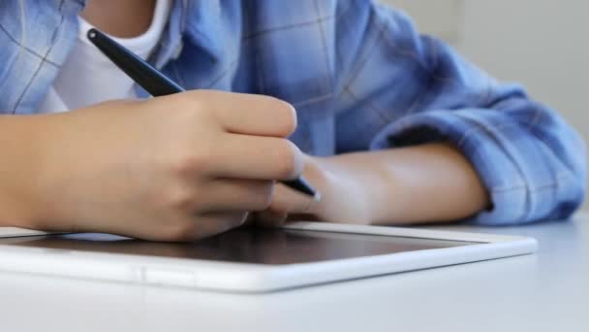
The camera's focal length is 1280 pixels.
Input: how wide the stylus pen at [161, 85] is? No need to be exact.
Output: Something like 0.01 m.
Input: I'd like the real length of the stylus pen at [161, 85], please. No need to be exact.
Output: Estimated 0.13 m.
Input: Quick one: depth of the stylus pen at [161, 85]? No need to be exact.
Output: It's about 0.60 m away.
